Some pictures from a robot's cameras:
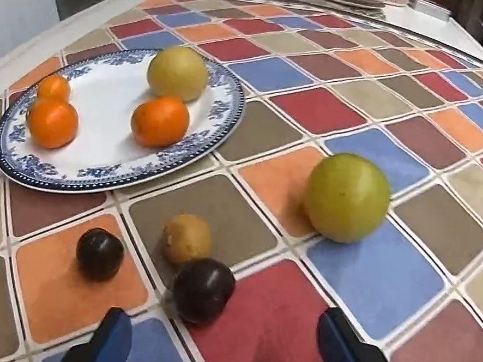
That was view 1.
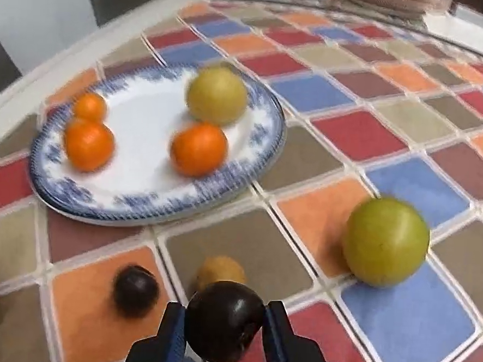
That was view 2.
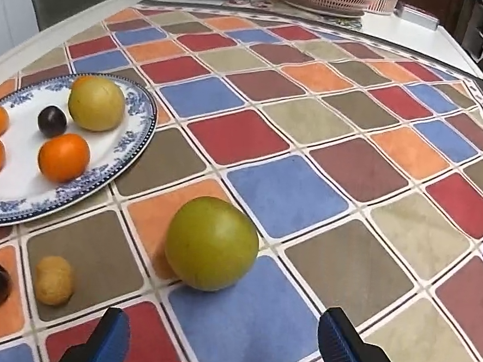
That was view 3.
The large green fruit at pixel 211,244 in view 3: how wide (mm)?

47mm.

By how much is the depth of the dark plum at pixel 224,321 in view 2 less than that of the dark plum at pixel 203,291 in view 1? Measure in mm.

35mm.

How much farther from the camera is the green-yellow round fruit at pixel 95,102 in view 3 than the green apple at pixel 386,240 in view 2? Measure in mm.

96mm.

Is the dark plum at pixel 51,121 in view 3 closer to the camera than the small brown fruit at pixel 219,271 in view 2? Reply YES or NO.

NO.

